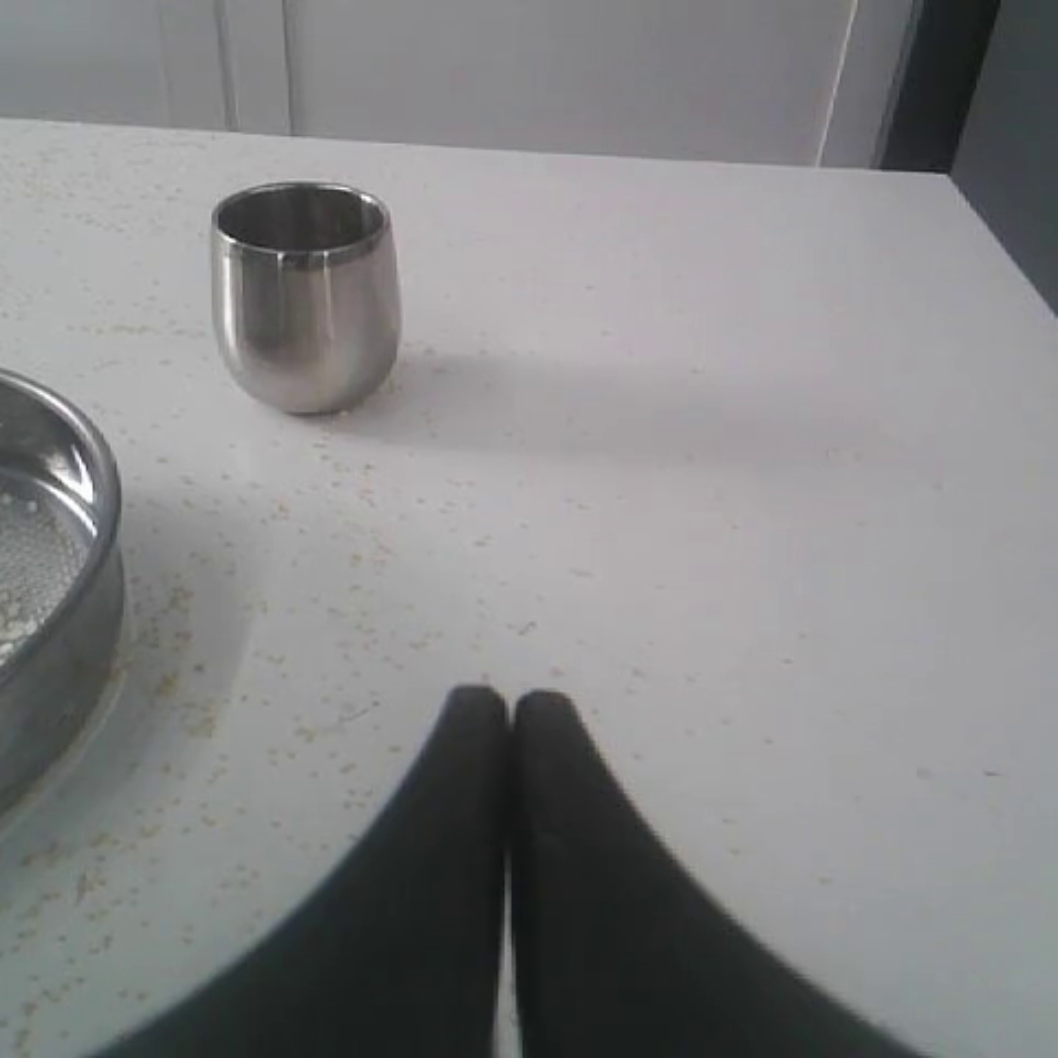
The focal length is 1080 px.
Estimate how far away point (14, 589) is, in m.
0.359
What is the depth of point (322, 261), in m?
0.405
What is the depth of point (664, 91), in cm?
103.4
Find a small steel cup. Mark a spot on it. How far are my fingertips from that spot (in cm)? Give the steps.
Where the fingertips would meet: pixel (504, 770), depth ≈ 12.0 cm
Small steel cup: pixel (307, 314), depth ≈ 41.6 cm
Forward = object depth − fingertip depth = 41.6 − 12.0 = 29.6 cm
Right of the fingertips ≈ -7.7 cm
Down from the fingertips ≈ -9.6 cm
Total distance = √(forward² + right² + down²) = √(29.6² + (-7.7)² + (-9.6)²) = 32.1 cm
